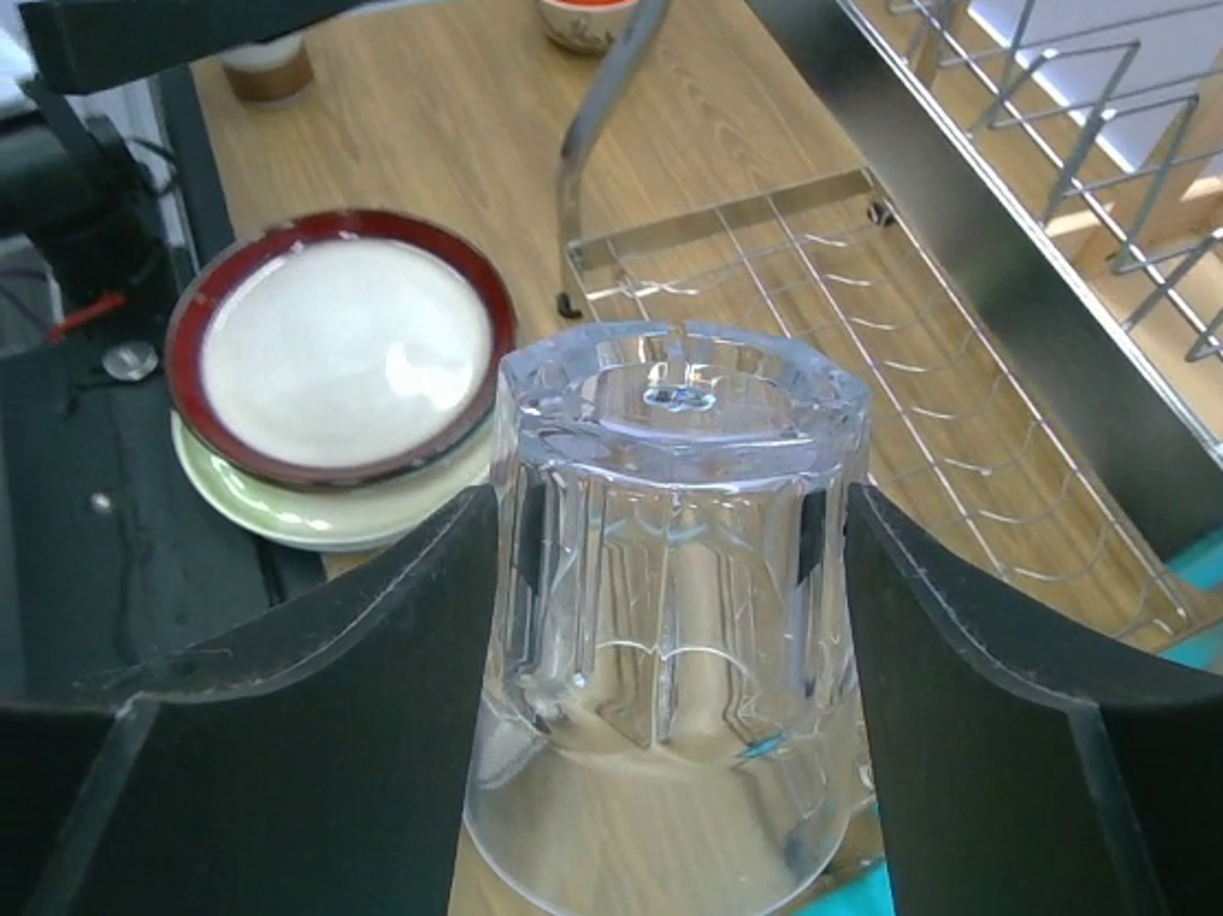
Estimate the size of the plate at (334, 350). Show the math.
True size ≈ 19.8 cm
Edges: (167, 349), (508, 349)
Apparent size = 508 − 167 = 341 px
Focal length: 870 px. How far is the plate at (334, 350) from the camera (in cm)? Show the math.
Depth = focal length × true size / apparent size = 870 × 19.8 / 341 = 50.5 cm
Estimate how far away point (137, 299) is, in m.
0.582
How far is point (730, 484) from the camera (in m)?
0.135
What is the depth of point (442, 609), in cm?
10.5
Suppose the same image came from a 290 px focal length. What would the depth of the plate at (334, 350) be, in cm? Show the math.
Depth = focal length × true size / apparent size = 290 × 19.8 / 341 = 16.8 cm
